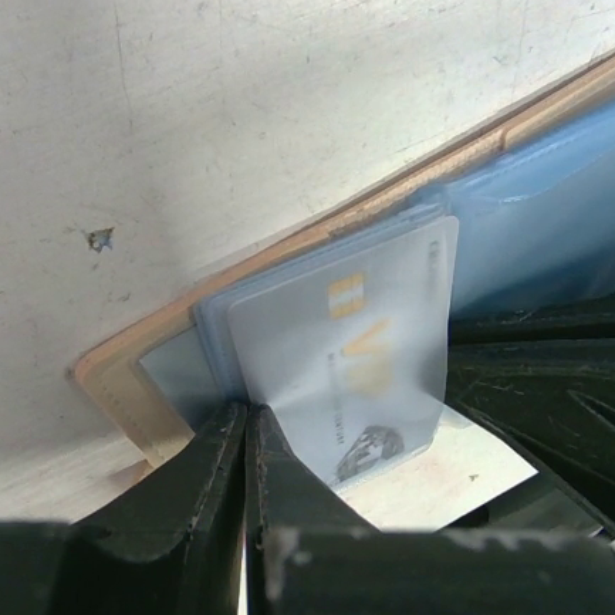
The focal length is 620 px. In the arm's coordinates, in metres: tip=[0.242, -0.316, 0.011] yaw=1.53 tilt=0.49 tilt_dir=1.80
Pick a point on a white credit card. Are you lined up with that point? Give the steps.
White credit card: at (338, 333)
Going straight down, the gripper lands at: (236, 399)
Gap right in the image ≈ 0.023 m
Gap up in the image ≈ 0.019 m
Image right, in the arm's axes = (cos(yaw), sin(yaw)) = (cos(1.53), sin(1.53)) = (0.041, 0.999)
Image up, in the arm's axes = (-sin(yaw), cos(yaw)) = (-0.999, 0.041)
Move = gap right * image right + gap up * image up = 0.023 * (0.041, 0.999) + 0.019 * (-0.999, 0.041) = (-0.018, 0.024) m
Goal = tip + move = (0.242, -0.316) + (-0.018, 0.024) = (0.224, -0.292) m
Length of the move = sqrt((-0.018)^2 + 0.024^2) = 0.030 m
Lined up (within 0.02 m)? 0.030 >= 0.02, so no
